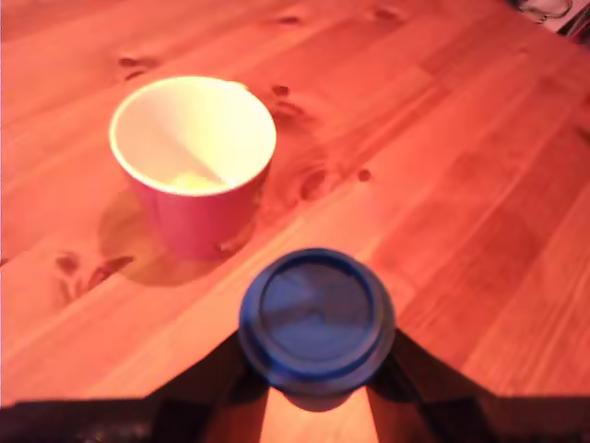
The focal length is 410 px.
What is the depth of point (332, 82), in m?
0.377
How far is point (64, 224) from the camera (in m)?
0.261
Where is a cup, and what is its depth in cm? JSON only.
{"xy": [194, 138], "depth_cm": 25.7}
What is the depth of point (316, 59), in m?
0.393
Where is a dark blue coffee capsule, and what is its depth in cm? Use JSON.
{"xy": [318, 317], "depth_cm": 9.4}
